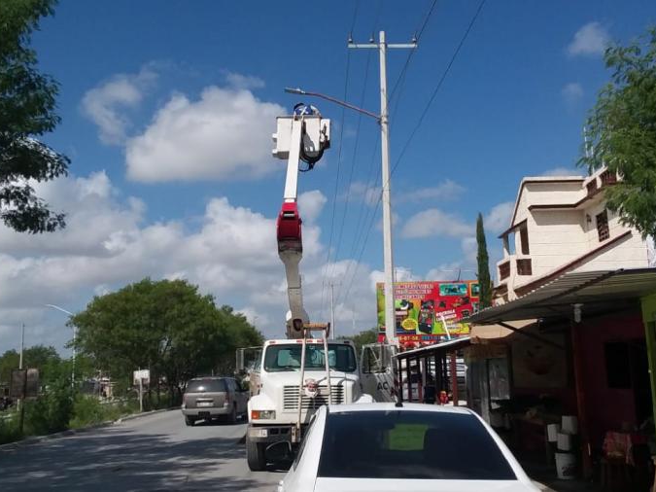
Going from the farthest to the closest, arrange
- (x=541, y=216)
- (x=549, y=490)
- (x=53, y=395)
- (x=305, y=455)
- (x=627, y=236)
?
(x=541, y=216), (x=53, y=395), (x=627, y=236), (x=549, y=490), (x=305, y=455)

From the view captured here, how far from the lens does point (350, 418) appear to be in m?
5.37

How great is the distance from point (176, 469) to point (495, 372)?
8.94 m

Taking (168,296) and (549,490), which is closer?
(549,490)

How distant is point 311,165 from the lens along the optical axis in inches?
678

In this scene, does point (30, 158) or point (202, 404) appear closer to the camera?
point (30, 158)

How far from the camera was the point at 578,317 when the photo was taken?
1122cm

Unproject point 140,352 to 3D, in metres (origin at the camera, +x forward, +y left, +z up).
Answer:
(49.89, 12.25, -6.95)

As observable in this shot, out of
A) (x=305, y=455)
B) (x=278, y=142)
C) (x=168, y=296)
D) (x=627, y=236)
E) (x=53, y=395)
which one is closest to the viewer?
(x=305, y=455)

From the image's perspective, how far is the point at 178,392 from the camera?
55.4 metres

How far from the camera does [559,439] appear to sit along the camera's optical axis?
12614 mm

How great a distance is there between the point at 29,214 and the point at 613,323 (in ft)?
42.6

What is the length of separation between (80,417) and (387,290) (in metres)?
16.7

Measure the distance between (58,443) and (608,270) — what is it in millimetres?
20692

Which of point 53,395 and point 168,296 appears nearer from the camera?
point 53,395

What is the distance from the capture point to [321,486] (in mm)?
4449

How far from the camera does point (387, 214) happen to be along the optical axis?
80.8 ft

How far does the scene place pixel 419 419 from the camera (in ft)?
17.6

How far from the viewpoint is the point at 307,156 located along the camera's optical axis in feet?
56.0

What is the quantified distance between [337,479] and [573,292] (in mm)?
5804

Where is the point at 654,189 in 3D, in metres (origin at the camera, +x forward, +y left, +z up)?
(10.29, -4.34, 0.76)

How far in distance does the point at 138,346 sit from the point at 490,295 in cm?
2262

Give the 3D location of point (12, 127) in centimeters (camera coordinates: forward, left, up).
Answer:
(1635, 678, 253)
